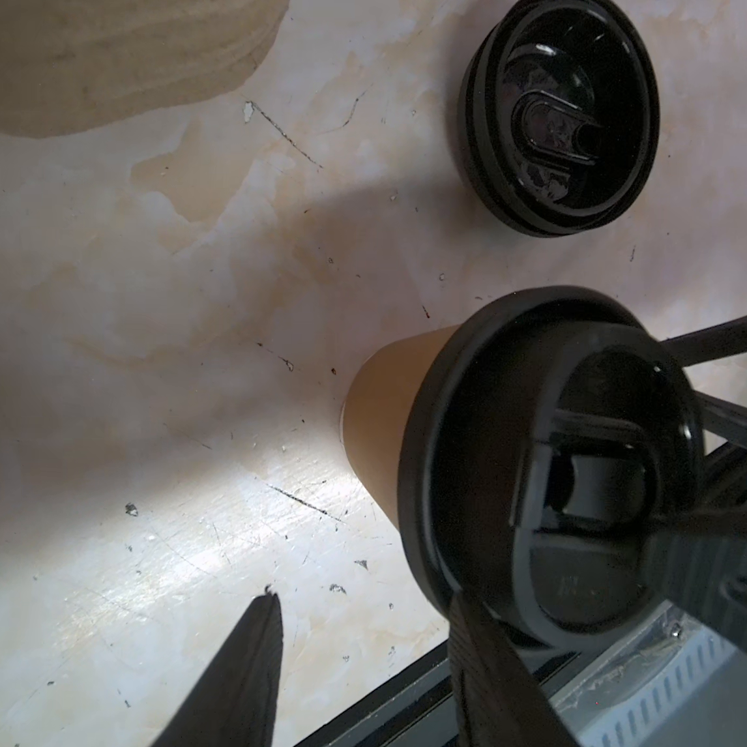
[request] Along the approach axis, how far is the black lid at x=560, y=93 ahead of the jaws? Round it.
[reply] 17 cm
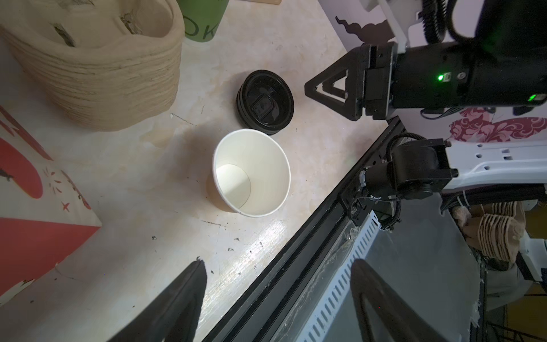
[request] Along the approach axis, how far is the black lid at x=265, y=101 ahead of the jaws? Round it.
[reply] 27 cm
